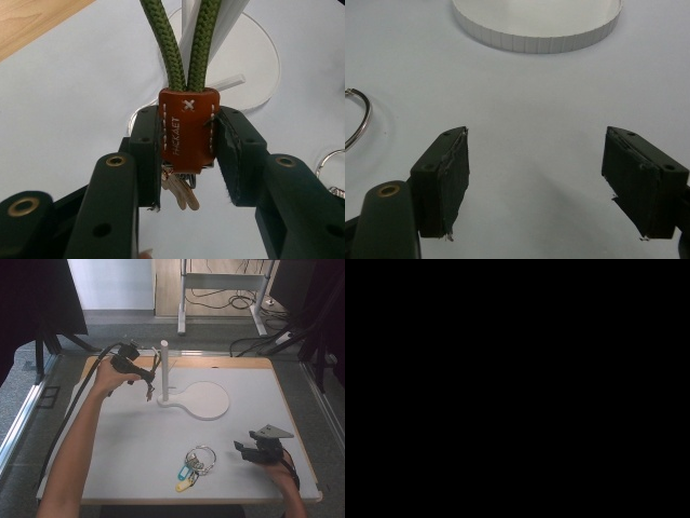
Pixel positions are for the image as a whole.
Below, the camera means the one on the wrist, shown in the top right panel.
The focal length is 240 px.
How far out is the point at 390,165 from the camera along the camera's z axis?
138mm

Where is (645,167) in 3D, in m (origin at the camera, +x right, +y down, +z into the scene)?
(0.038, 0.012, 0.070)

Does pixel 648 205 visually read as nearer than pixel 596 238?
Yes

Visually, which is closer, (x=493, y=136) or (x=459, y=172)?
(x=459, y=172)

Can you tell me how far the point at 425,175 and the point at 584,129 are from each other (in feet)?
0.378

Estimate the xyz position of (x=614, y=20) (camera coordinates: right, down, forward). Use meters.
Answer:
(0.090, -0.101, 0.215)

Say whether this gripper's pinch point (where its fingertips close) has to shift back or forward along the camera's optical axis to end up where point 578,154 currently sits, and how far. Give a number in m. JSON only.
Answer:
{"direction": "forward", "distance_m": 0.033}

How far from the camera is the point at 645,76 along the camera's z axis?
18.7 centimetres

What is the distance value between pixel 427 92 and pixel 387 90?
0.030 metres

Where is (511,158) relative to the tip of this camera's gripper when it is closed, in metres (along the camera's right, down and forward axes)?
(-0.012, 0.012, 0.030)

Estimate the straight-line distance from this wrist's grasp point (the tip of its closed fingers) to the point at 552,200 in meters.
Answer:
0.038

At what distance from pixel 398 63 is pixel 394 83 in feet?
0.078

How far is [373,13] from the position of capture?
23.2 centimetres

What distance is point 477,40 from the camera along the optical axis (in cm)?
20.9

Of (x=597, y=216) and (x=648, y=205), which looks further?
(x=597, y=216)

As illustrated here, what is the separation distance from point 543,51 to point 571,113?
67 mm

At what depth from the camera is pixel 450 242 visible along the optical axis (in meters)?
0.115

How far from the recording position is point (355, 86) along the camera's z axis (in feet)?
0.570

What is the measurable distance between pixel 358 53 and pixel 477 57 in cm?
10.2

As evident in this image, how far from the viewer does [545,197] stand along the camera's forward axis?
0.129 metres

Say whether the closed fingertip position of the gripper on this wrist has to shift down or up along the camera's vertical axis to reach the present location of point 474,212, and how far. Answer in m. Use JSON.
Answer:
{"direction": "down", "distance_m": 0.038}

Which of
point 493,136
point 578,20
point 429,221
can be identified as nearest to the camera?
point 429,221

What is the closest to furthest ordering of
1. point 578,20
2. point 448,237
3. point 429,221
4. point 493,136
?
point 429,221 < point 448,237 < point 493,136 < point 578,20

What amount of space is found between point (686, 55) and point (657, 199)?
7.60 inches

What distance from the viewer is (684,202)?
65 mm

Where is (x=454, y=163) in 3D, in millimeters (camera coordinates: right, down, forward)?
(-21, 11, 78)

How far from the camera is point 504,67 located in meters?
0.189
